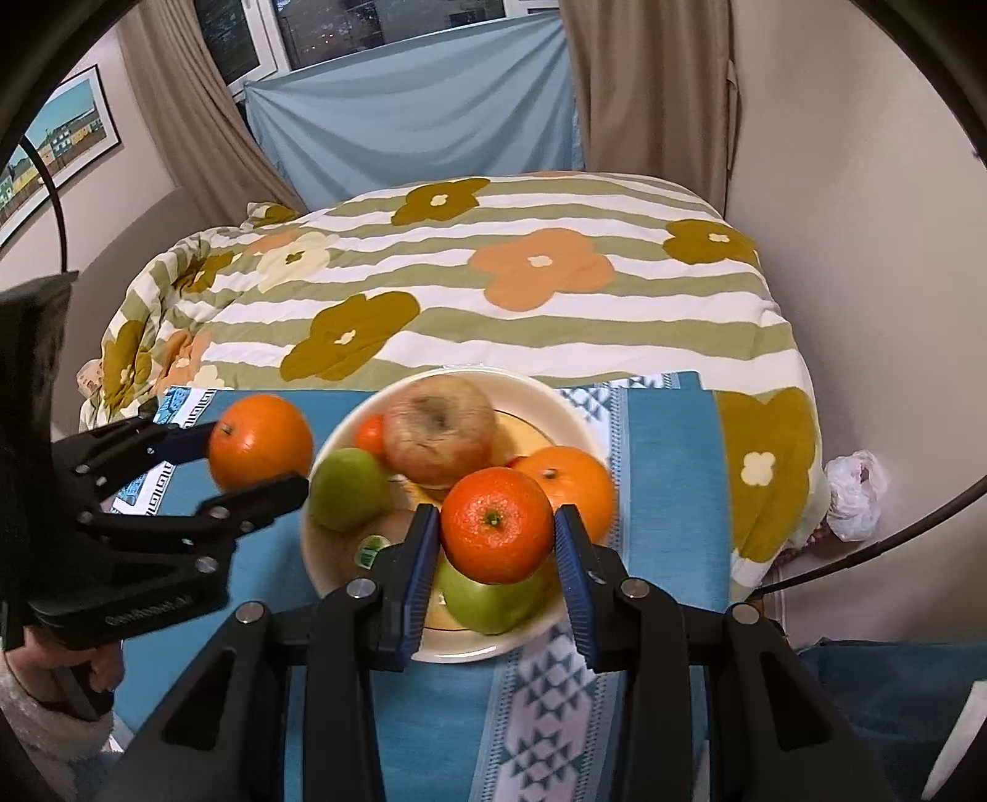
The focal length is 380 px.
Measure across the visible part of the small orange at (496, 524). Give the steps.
Physical size ≈ 3.7 cm
Opposite edges: (494, 467), (499, 583)
Size in the image = √((499 - 494)² + (583 - 467)²) = 116 px
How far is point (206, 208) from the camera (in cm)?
114.4
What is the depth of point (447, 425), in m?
0.215
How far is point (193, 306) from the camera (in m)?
0.846
